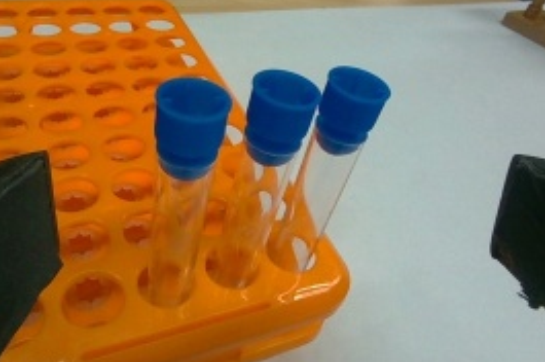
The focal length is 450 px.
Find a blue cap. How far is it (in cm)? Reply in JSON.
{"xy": [194, 103], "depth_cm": 9.7}
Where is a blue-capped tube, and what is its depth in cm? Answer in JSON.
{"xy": [358, 91], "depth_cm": 11.5}
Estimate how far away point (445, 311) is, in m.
0.206
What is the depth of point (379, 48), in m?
0.417
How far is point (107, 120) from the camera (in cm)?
20.5
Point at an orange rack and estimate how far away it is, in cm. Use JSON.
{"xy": [70, 58], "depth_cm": 23.5}
